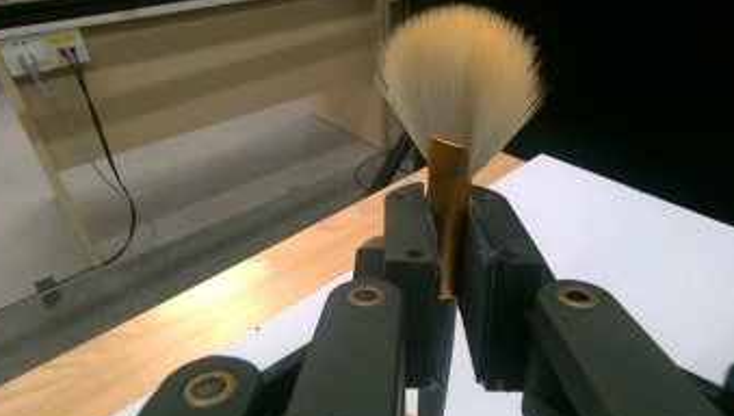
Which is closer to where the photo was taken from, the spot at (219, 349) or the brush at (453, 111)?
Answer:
brush at (453, 111)
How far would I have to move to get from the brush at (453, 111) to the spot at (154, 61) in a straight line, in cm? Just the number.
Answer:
145.3
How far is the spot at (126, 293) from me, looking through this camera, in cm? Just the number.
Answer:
141.8
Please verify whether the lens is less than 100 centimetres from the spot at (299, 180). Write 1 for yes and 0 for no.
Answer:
0
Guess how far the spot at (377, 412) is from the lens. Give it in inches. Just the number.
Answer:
2.1
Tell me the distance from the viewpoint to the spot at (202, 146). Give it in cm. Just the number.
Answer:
217.5
